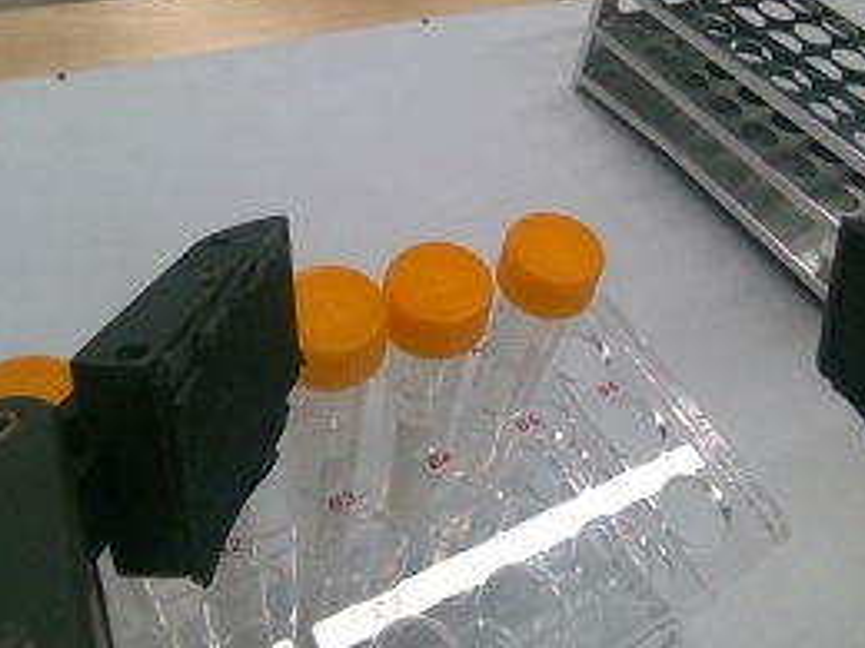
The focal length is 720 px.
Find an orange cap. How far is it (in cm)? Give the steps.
Pixel: (440, 290)
Edge pixels: (437, 244), (437, 357)
Span in pixels = 357 - 244 = 113 px
Physical span: about 2.2 cm
Depth = focal length * physical span / span in pixels = 720 * 2.2 / 113 = 14.0 cm
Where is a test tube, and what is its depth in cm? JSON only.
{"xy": [550, 254], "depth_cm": 14.5}
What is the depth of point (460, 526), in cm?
15.6
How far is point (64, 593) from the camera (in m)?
0.045
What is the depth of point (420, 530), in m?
0.154
